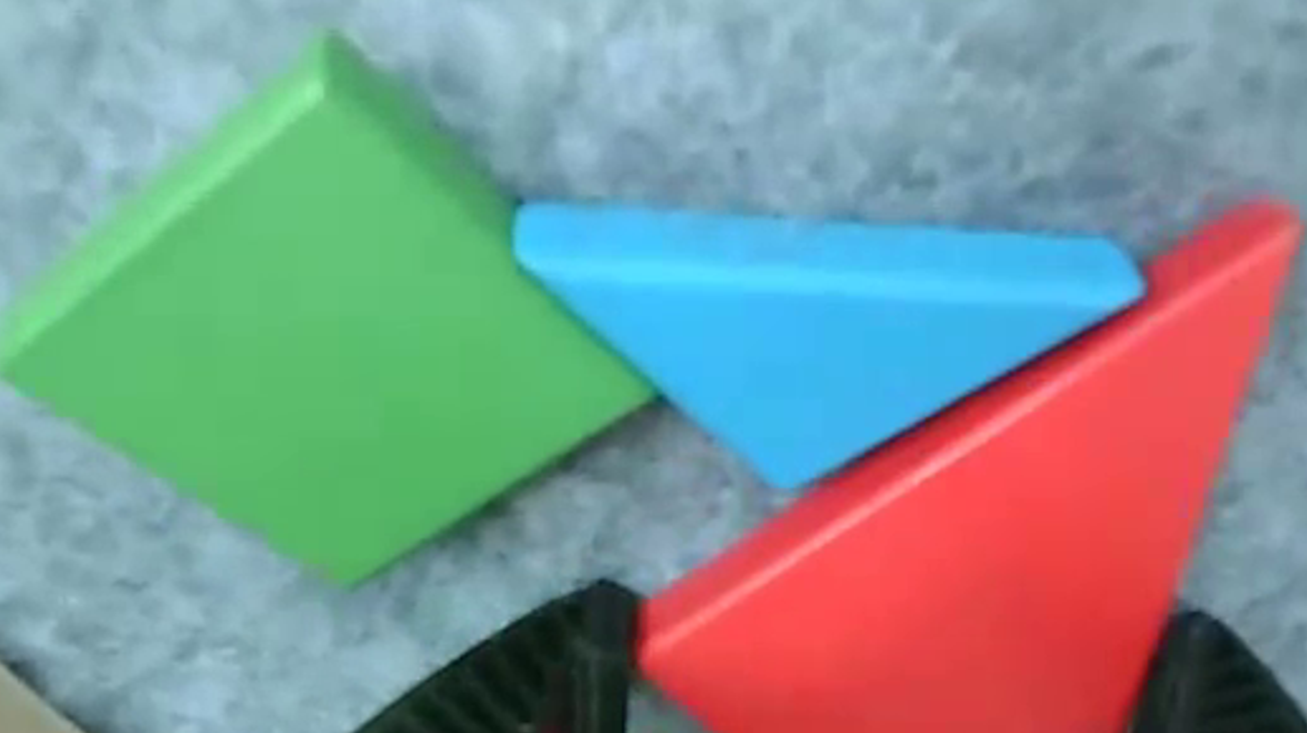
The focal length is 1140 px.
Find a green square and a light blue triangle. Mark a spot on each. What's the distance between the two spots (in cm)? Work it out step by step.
Green square: pixel (304, 327), depth ≈ 8.5 cm
Light blue triangle: pixel (805, 339), depth ≈ 8.8 cm
Offset across the image ≈ 3.8 cm
Depth offset = 8.8 − 8.5 = 0.3 cm
Total distance = √(offset across the image² + depth offset²) = √(3.8² + 0.3²) = 3.8 cm
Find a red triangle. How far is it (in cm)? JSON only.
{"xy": [918, 650], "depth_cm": 10.5}
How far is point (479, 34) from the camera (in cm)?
8.6
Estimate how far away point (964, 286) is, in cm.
8.6
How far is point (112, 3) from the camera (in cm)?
8.4
